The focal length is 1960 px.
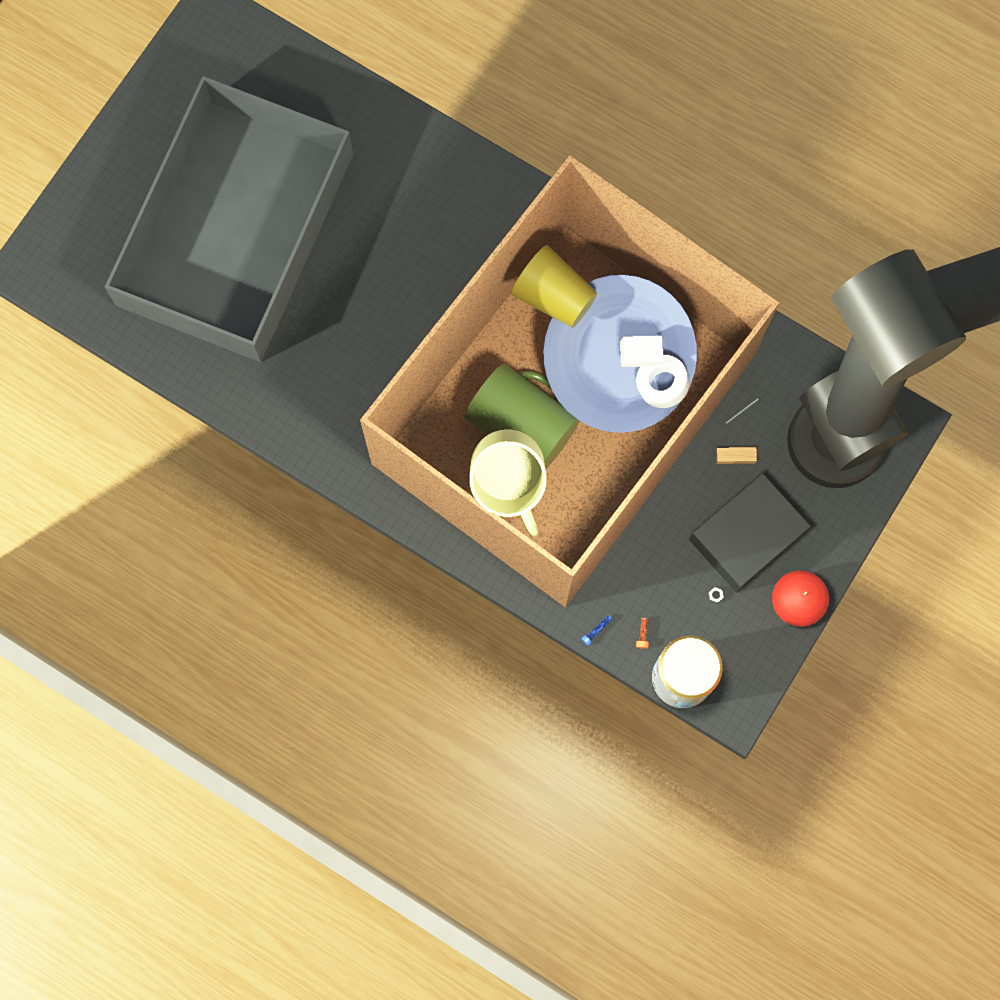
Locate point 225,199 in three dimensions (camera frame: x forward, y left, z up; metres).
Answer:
(2.507, 0.351, 0.385)

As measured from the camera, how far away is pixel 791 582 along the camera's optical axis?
2.350 meters

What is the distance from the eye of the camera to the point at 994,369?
3131 mm

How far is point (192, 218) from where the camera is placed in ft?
8.207

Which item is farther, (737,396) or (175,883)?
(175,883)

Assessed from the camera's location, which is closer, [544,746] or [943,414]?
[943,414]

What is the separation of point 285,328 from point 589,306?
397 mm

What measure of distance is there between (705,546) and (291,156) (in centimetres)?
73.3

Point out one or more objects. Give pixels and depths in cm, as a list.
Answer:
- plate (597, 354): 238.3 cm
- block (641, 351): 230.1 cm

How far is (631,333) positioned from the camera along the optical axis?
2.368 metres

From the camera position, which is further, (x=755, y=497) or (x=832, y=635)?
(x=832, y=635)

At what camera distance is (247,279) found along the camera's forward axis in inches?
97.82

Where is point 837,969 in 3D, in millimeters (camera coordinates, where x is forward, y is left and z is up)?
(2933, -505, -703)

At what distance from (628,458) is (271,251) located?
0.525 m

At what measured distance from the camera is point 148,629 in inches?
119.58

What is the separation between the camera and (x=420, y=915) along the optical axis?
85.25 inches

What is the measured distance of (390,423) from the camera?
2.351m

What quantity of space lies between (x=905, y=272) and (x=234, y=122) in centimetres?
103.5
